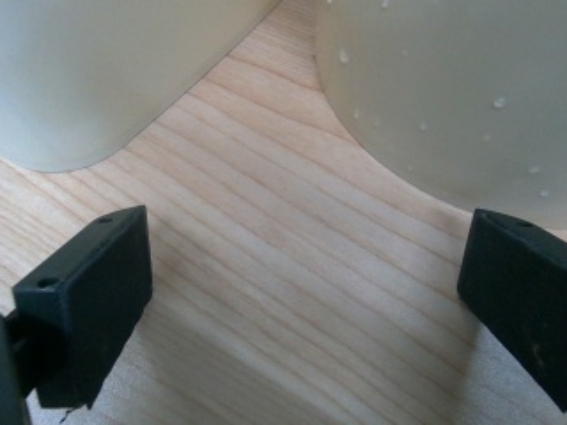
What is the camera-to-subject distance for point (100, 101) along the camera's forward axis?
102 mm

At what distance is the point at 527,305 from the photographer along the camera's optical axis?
2.83 inches

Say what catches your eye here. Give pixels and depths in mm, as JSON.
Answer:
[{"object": "round container", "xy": [497, 98], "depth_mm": 79}, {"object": "cream tub", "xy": [71, 73], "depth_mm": 91}]

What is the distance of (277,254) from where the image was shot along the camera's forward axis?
0.106 metres

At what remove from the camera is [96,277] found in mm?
65

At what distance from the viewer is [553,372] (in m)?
0.067

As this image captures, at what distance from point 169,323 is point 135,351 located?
1.0 cm

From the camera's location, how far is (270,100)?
0.430 ft

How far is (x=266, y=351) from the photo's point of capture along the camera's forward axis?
0.094 m

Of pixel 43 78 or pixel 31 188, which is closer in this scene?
pixel 43 78

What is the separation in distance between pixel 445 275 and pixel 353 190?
0.113ft

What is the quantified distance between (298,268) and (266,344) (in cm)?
2.1

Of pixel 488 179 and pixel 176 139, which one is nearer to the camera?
pixel 488 179

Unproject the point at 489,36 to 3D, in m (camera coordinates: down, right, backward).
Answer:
(-0.031, 0.037, -0.070)

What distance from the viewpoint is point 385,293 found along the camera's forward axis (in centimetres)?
10.2

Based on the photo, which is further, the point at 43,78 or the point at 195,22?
the point at 195,22

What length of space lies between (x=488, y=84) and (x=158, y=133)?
93 millimetres

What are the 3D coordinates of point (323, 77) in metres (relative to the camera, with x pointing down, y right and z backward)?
(-0.045, 0.013, -0.129)
